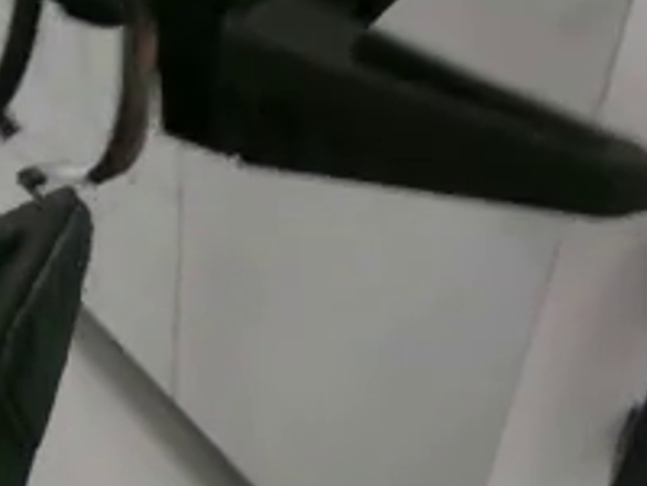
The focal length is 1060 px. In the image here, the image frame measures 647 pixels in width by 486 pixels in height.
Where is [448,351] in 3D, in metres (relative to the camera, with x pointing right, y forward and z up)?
(0.073, 0.621, -0.064)

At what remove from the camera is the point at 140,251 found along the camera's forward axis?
929mm

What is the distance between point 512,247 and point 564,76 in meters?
0.104

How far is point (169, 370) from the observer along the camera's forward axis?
3.148ft

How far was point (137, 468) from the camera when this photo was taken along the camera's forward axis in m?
1.009

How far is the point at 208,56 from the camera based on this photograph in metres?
0.194

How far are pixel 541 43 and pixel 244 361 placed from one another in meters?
0.426

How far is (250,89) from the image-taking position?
185mm

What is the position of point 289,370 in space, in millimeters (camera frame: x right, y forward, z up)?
(-26, 784, -95)

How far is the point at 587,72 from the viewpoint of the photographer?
1.552 feet

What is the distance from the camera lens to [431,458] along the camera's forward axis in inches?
26.39

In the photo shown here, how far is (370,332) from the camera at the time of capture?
0.682 m

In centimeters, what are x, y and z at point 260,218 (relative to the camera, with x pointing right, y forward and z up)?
(-4.5, 75.2, 1.7)

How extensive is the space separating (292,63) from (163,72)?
32mm

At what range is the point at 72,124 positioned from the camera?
3.147ft
